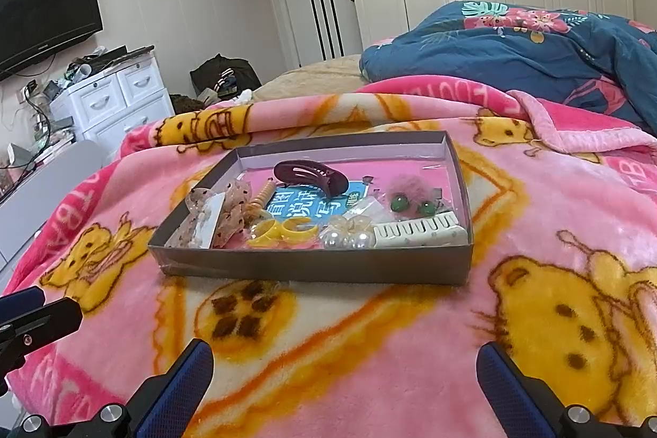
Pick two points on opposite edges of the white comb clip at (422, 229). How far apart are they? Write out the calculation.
Real size ≈ 6.8 cm
Endpoints: (374, 233), (463, 227)
Size in the image = √((463 - 374)² + (233 - 227)²) = 89 px
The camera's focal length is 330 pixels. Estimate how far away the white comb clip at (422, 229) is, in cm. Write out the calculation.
Depth = focal length · real size / size in the image = 330 · 6.8 / 89 = 25.2 cm
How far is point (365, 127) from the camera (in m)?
0.512
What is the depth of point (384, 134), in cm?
40.1
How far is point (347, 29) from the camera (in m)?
2.653
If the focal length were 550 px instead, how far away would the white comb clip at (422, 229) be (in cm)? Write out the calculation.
Depth = focal length · real size / size in the image = 550 · 6.8 / 89 = 42.0 cm
